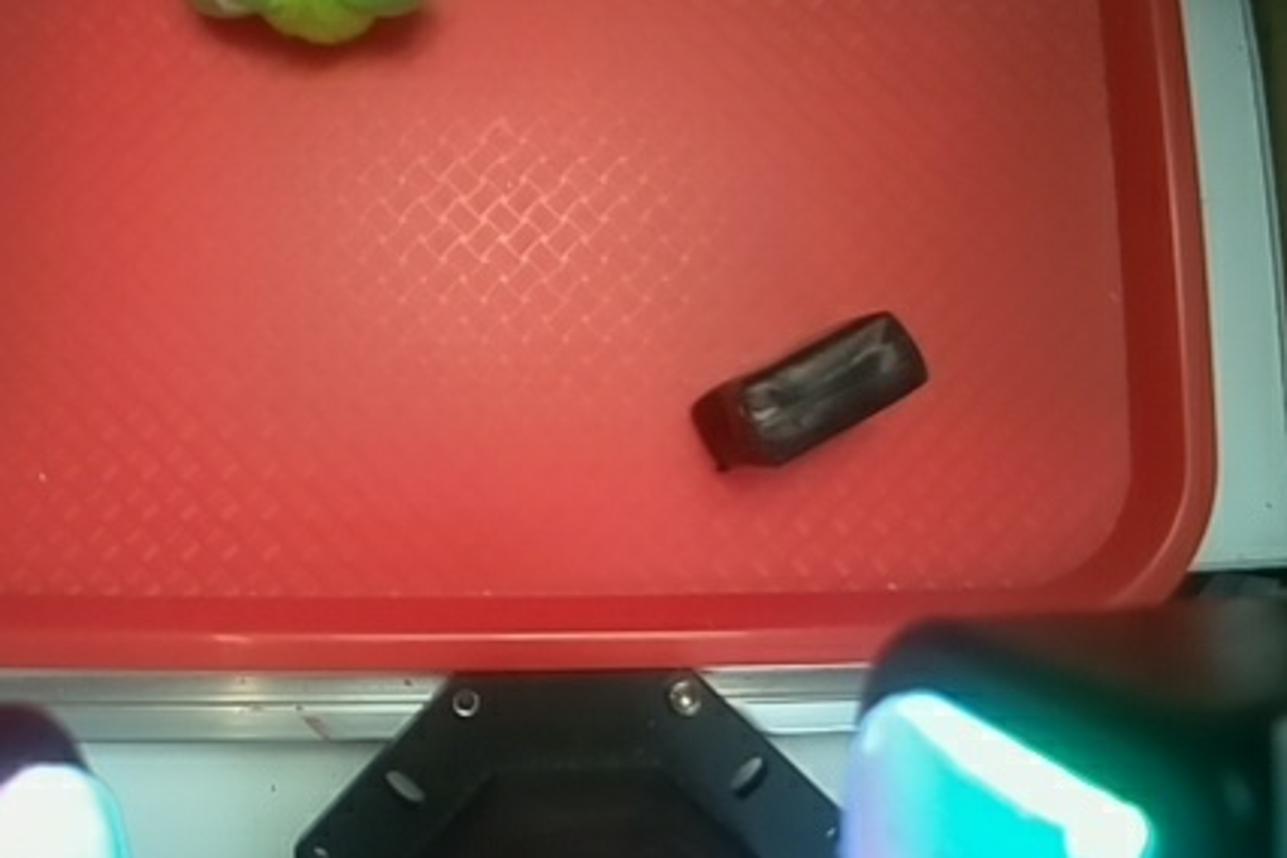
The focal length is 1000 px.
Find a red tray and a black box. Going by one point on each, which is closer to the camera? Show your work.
Red tray: at (484, 584), depth ≈ 28.4 cm
Black box: at (811, 391), depth ≈ 25.3 cm
Compare the depths: 25.3 < 28.4
Closer: black box
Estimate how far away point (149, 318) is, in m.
0.286
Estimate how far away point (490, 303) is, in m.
0.289
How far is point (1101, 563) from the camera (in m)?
0.283
